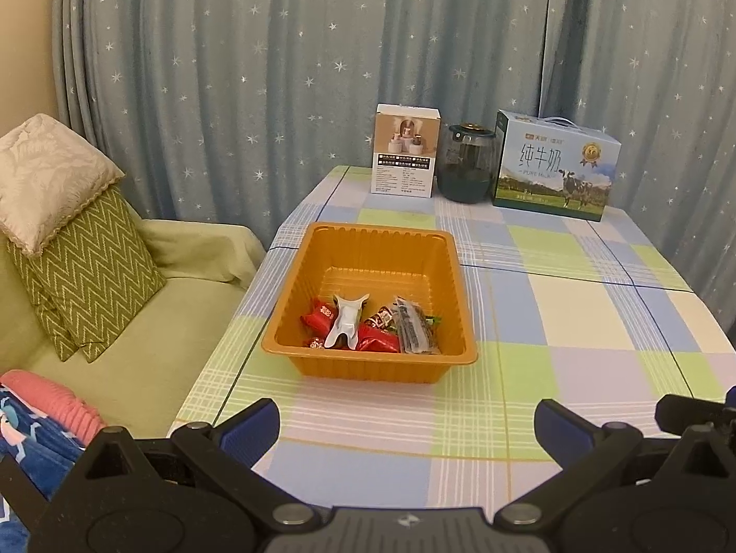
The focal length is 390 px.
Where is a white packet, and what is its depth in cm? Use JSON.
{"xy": [344, 328], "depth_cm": 45.6}
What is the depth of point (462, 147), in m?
0.775
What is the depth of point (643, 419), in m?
0.406
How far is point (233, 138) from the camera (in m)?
1.000
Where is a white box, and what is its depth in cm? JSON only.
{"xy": [404, 157], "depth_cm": 79.0}
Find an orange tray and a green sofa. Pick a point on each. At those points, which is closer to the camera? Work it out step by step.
Orange tray: pixel (376, 237), depth ≈ 57.6 cm
Green sofa: pixel (130, 337), depth ≈ 86.3 cm
Compare the depths: 57.6 < 86.3
Closer: orange tray
